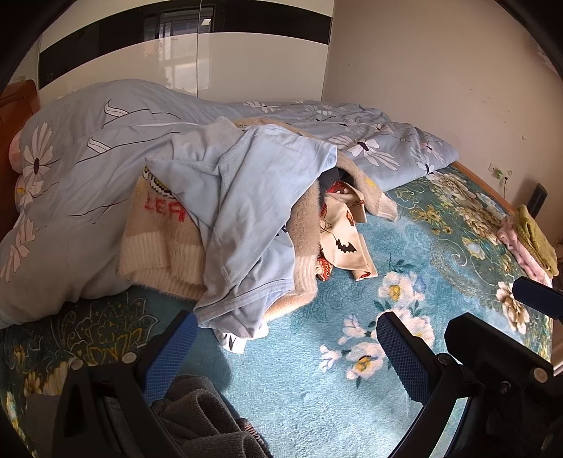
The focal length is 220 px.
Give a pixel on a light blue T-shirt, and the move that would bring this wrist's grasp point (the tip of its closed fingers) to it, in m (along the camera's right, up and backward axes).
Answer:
(246, 211), offset (-0.043, 0.076, -0.112)

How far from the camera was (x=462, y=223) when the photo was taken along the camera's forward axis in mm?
479

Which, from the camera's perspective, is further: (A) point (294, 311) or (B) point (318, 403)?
(A) point (294, 311)

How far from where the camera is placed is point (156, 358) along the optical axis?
65 mm

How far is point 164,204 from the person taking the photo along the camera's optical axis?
0.240 metres

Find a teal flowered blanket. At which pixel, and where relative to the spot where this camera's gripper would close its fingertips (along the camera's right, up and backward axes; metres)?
(422, 254), offset (0.283, 0.023, -0.250)

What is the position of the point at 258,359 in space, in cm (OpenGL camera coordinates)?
(-3.2, -13.5, -24.0)

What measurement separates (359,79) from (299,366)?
122.09 inches

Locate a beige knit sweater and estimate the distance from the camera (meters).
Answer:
(165, 240), 0.260 meters

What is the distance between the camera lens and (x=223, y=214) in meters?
0.239

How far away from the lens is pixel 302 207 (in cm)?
27.6

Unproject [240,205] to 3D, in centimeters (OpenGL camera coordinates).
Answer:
(-5.0, 4.9, -23.9)

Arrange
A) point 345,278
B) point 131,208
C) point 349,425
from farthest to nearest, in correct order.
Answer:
point 345,278
point 131,208
point 349,425

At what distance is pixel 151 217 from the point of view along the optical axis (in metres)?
0.252

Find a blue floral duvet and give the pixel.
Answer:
(88, 159)

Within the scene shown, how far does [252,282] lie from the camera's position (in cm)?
23.7

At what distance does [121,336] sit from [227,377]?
0.552 ft

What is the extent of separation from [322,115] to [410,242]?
826mm

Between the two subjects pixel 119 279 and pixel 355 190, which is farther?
pixel 355 190

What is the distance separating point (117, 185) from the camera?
0.353 m

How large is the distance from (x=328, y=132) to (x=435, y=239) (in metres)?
0.504
